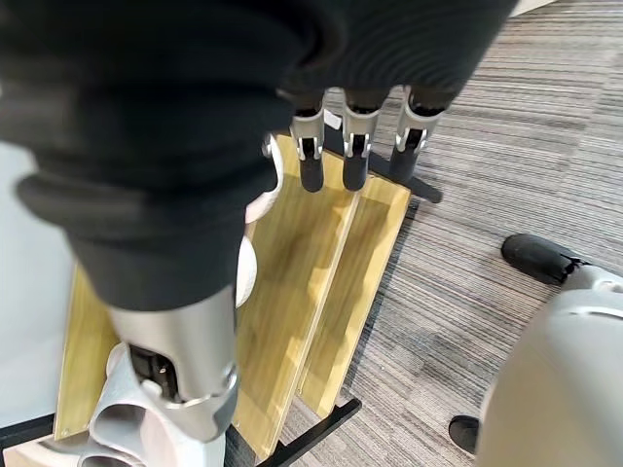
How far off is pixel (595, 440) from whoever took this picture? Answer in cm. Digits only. 10.3
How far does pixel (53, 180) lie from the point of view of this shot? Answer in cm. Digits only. 4.3
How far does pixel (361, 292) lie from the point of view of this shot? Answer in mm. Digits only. 621
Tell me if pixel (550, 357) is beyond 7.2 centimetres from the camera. yep
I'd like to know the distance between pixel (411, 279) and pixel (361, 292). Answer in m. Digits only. 0.118
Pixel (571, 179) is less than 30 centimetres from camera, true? nope
